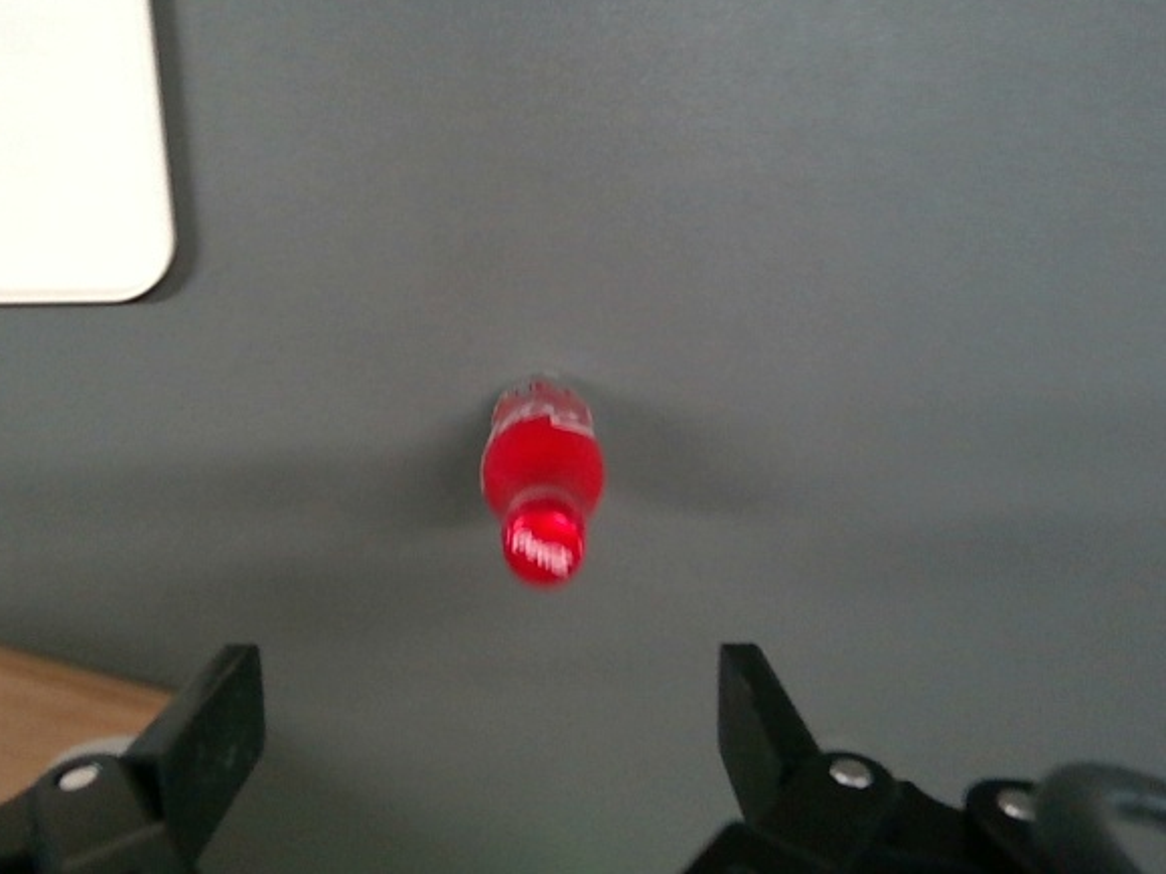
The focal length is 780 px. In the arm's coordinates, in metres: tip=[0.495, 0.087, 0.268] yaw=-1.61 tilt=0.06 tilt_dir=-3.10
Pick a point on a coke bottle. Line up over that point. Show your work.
Coke bottle: pixel (538, 480)
Spot straight below the gripper: (504, 461)
Offset right in the image ≈ 0.013 m
Offset up in the image ≈ 0.000 m
Image right, in the arm's axes = (cos(yaw), sin(yaw)) = (cos(-1.61), sin(-1.61)) = (-0.039, -0.999)
Image up, in the arm's axes = (-sin(yaw), cos(yaw)) = (0.999, -0.039)
Move = offset right · image right + offset up · image up = 0.013 · (-0.039, -0.999) + 0.000 · (0.999, -0.039) = (-0.001, -0.013) m
New position = tip + move = (0.495, 0.087) + (-0.001, -0.013) = (0.494, 0.074) m
Distance to move = √((-0.001)² + (-0.013)²) = 0.013 m
Lined up before moving (within 0.02 m)? 0.013 < 0.02, so yes
